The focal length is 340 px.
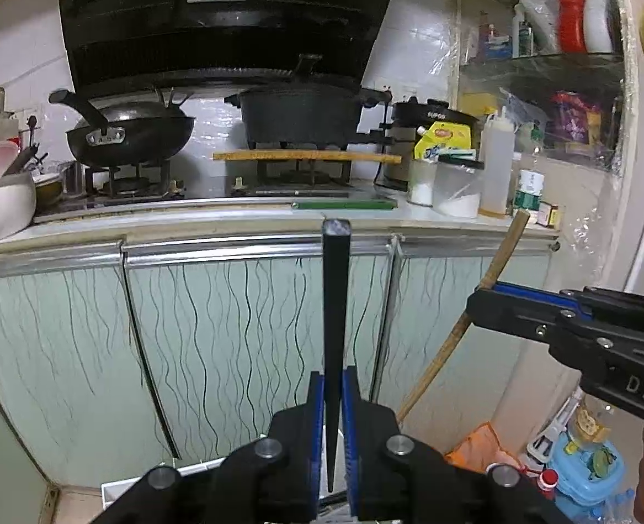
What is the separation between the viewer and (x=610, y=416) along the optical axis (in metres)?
0.556

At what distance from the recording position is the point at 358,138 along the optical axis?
74.4cm

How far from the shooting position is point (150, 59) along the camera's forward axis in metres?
0.761

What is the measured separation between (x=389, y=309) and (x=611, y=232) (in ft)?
1.646

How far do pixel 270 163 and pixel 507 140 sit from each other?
550 mm

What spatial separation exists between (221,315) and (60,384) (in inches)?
15.39

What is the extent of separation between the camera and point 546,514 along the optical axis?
0.043m

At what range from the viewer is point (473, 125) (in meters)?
0.810

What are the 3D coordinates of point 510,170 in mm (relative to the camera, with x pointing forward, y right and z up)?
(655, 415, 214)

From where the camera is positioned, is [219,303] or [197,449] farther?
[197,449]

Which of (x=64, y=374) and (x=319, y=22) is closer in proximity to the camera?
(x=64, y=374)

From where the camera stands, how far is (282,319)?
572 millimetres

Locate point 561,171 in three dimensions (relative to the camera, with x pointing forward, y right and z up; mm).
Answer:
(636, 558, 232)

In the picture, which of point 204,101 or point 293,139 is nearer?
point 293,139

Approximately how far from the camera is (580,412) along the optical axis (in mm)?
647

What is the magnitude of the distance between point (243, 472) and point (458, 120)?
3.100 ft

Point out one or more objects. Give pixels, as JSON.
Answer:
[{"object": "black chopstick", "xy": [333, 321]}]

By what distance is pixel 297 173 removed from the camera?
828 millimetres
